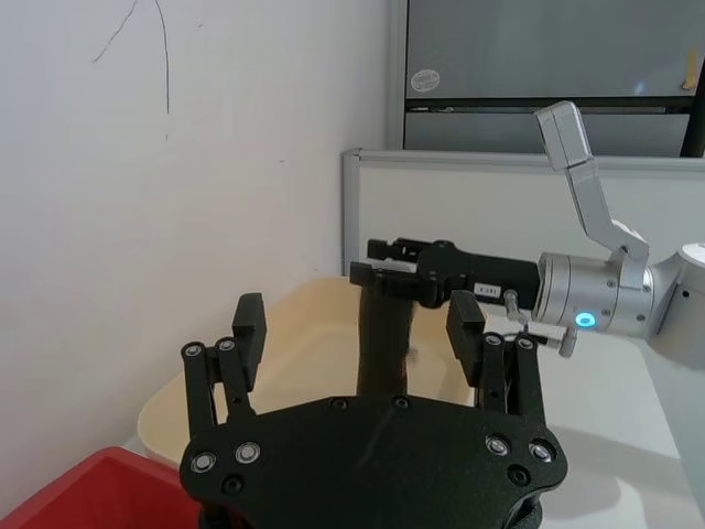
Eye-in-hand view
(1) How far is the point at 22,129 from where the picture was taken? No need to be exact.
Solution: 0.32 m
(2) For the log: distance between the point at 564,489 and the point at 336,490? No need to be exact.
Solution: 0.37 m
(3) Depth-wise, the point at 582,76 or the point at 274,200: which comes first?
Solution: The point at 274,200
